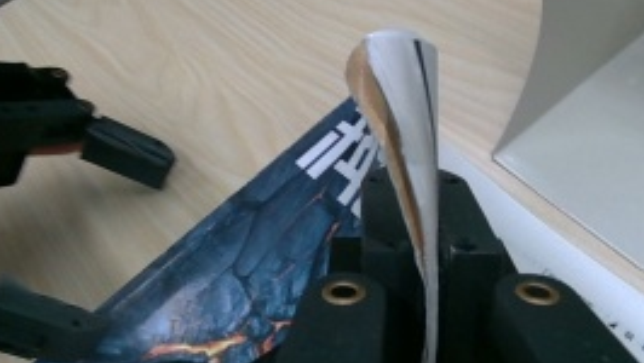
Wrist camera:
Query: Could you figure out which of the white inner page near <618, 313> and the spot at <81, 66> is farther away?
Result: spot at <81, 66>
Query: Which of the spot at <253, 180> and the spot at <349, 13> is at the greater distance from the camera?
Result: spot at <349, 13>
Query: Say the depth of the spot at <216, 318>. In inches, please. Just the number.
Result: 8.4
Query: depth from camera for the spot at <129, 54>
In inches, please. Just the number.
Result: 13.5
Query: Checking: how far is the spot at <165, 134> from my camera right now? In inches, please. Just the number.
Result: 11.5
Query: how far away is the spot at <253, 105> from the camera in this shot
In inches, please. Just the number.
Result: 11.5
